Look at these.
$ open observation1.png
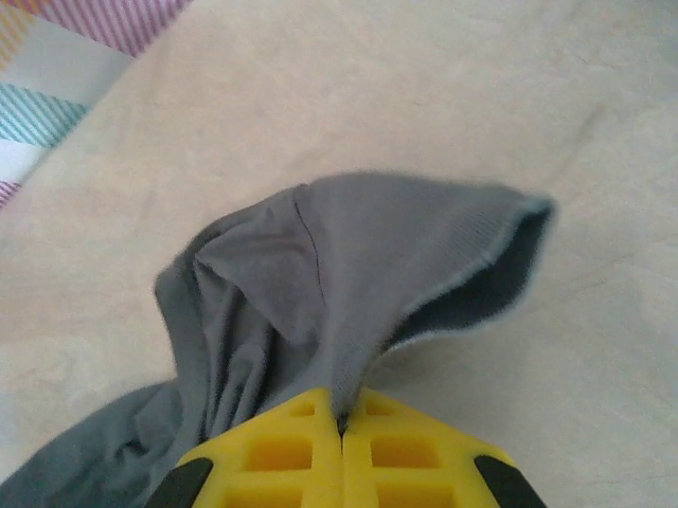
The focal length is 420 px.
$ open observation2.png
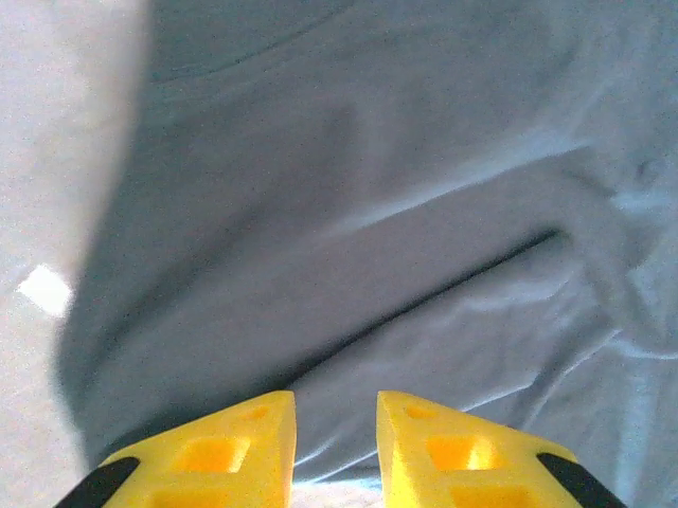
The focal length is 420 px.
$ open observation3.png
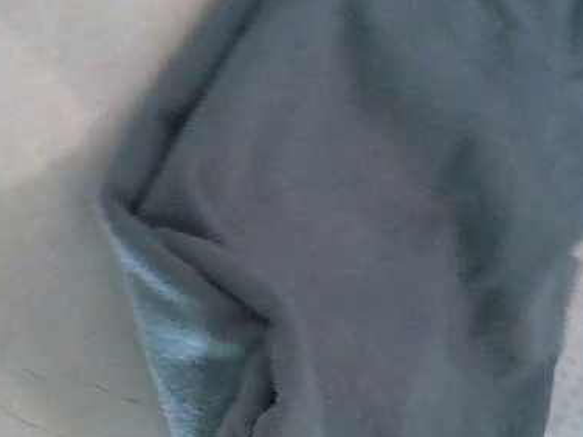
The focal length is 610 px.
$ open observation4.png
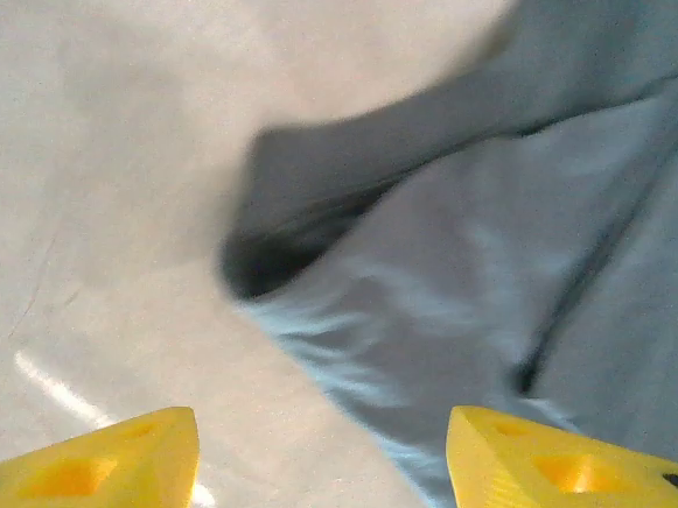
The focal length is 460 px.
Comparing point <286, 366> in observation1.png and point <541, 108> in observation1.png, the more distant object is point <286, 366> in observation1.png.
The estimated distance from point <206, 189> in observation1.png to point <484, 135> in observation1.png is 9 inches.
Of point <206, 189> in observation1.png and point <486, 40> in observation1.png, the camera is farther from point <206, 189> in observation1.png.
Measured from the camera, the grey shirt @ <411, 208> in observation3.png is 8 inches away.
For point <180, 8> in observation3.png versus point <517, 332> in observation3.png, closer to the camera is point <180, 8> in observation3.png.
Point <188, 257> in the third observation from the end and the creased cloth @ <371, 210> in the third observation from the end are 3 inches apart.
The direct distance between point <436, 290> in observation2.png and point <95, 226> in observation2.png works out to 5 inches.
